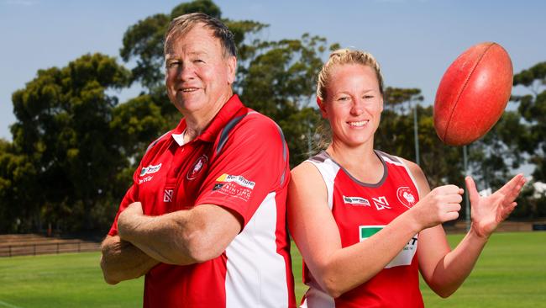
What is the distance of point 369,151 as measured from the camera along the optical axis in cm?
402

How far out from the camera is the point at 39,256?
1740 inches

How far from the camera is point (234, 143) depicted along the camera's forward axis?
3.66 meters

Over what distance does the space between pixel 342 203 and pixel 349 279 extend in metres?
0.40

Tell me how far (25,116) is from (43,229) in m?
13.8

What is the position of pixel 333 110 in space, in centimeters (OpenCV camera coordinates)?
(30, -21, 393)

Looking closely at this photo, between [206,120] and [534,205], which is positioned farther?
[534,205]

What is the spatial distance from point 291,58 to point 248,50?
3.66 m

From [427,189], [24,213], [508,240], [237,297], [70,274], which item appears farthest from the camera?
[24,213]

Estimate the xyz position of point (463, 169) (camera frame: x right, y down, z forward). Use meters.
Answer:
(17.00, 1.39, 71.19)

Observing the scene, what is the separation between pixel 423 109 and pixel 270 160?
2717 inches

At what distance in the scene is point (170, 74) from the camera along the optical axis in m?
3.87

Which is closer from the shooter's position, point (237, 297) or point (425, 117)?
point (237, 297)

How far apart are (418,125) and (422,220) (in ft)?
213

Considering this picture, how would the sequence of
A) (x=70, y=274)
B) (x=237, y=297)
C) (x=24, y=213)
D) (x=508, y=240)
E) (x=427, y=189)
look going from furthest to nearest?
(x=24, y=213) → (x=508, y=240) → (x=70, y=274) → (x=427, y=189) → (x=237, y=297)

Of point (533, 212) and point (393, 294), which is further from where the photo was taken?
point (533, 212)

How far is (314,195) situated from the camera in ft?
12.3

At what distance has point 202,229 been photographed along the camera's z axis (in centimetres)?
339

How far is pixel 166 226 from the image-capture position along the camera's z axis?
11.5ft

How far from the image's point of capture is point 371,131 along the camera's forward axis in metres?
3.94

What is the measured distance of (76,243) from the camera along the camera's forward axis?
50906mm

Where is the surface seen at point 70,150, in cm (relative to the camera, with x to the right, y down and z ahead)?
(-1494, -28, 5866)

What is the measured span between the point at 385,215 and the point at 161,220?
1.06m
